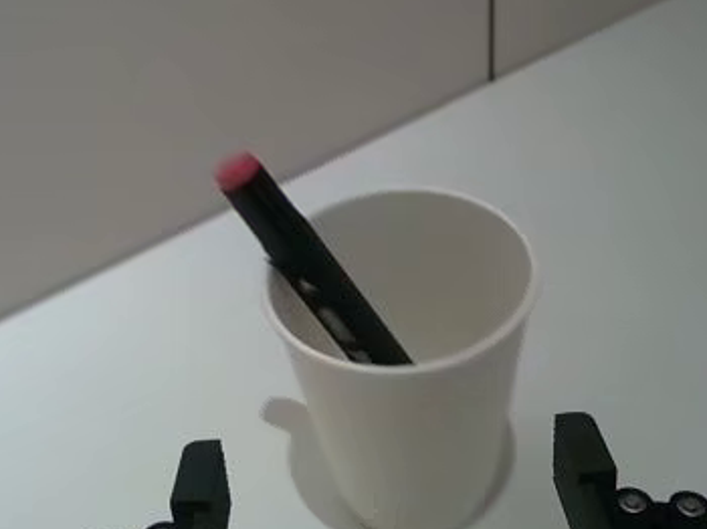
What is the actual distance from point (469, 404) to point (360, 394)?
1.39 inches

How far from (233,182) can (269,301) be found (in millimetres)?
39

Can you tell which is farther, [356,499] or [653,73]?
[653,73]

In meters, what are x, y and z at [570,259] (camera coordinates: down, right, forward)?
(-0.003, 0.116, 0.426)

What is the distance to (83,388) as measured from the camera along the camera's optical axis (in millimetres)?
384

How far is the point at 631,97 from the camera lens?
540mm

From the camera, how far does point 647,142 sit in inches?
19.79

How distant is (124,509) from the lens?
1.085ft

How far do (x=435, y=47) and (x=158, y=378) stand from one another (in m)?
0.280

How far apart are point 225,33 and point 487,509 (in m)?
0.271

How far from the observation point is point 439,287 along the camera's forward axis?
30.5 cm

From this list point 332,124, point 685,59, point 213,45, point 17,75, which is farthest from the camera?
point 685,59

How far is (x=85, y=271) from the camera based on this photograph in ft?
1.454

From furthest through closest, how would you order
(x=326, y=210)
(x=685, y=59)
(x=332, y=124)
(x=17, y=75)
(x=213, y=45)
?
(x=685, y=59) → (x=332, y=124) → (x=213, y=45) → (x=17, y=75) → (x=326, y=210)

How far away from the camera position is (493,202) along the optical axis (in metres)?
0.466

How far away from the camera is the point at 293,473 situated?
338 millimetres

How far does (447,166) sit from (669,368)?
0.190 meters

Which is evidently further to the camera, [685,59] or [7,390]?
[685,59]

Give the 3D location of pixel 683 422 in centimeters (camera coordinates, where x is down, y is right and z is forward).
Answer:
(6.5, 13.7, 33.4)

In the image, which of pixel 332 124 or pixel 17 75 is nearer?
pixel 17 75

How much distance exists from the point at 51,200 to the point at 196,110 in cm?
9.0

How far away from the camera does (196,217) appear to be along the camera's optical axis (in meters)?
0.472

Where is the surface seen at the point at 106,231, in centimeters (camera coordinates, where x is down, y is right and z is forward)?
(-1.9, -13.6, 43.9)
